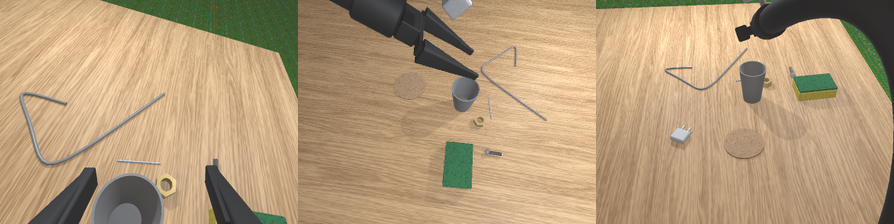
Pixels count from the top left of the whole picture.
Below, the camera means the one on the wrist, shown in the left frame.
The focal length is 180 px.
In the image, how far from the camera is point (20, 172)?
311 mm

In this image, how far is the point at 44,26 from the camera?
530mm

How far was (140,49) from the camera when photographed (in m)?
0.534

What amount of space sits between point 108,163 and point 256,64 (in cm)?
55.7

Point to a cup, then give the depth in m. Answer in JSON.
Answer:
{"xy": [127, 215], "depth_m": 0.290}

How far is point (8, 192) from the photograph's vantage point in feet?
0.966

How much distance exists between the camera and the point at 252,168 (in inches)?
14.22

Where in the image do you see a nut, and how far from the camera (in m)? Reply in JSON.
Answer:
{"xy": [171, 183], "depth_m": 0.317}

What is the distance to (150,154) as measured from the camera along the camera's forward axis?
35.2cm

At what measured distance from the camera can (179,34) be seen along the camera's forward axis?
0.612 meters

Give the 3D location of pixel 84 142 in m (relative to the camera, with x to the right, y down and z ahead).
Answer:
(-0.116, 0.054, 0.351)

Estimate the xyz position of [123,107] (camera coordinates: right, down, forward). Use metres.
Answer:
(-0.053, -0.011, 0.406)

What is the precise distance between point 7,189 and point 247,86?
1.862 ft

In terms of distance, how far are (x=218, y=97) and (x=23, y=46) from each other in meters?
0.506

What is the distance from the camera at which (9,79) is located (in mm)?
410
